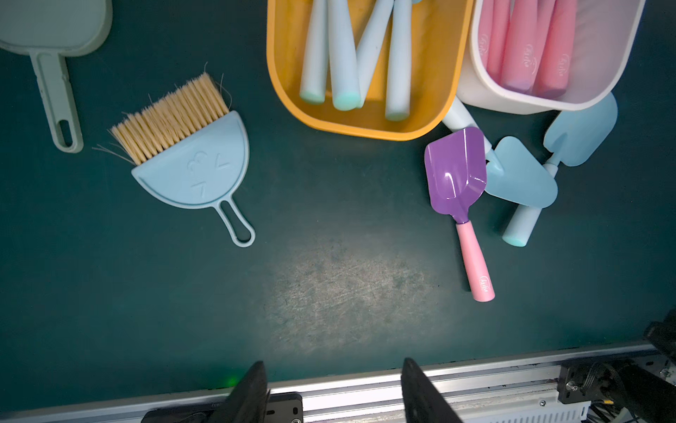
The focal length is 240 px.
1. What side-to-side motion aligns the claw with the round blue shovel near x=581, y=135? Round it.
Right 0.31 m.
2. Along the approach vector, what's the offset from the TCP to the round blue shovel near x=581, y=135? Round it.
~0.25 m.
